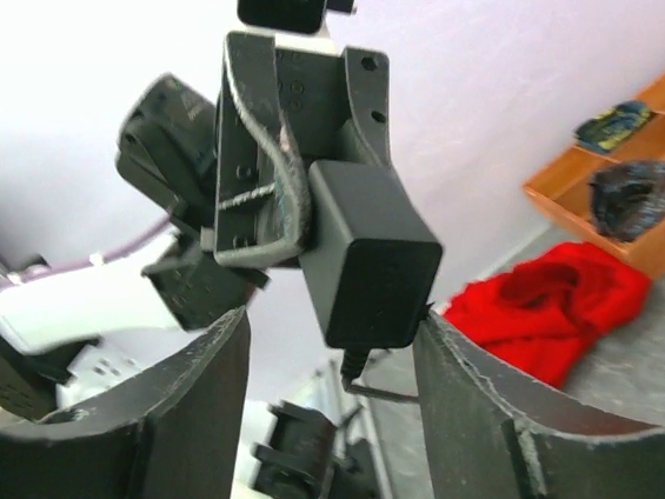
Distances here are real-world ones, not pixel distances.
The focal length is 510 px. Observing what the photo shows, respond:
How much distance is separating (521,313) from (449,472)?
0.45m

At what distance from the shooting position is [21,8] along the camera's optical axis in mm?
622

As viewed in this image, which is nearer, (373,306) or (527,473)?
(527,473)

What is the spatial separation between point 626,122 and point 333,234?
650mm

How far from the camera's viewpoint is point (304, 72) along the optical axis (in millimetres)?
232

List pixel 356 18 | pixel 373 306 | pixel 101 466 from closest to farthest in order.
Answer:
pixel 101 466, pixel 373 306, pixel 356 18

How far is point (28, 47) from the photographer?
637mm

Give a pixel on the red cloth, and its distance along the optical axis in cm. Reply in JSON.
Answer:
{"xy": [546, 290], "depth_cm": 51.4}

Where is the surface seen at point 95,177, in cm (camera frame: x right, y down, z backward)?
(-32.2, -9.8, -69.6)

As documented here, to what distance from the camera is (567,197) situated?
0.64 meters

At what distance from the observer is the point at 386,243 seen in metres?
0.12

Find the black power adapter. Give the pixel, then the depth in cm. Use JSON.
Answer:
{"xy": [370, 254], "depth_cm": 12.2}

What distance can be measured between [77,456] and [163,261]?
31.8 cm

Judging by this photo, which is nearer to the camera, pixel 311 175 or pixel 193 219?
pixel 311 175

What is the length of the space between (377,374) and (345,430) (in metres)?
0.10

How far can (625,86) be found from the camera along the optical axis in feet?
2.33

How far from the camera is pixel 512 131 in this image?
2.360 ft

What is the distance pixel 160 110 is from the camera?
0.940ft

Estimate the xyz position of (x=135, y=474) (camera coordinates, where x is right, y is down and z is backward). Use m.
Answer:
(-0.025, 0.029, -0.064)
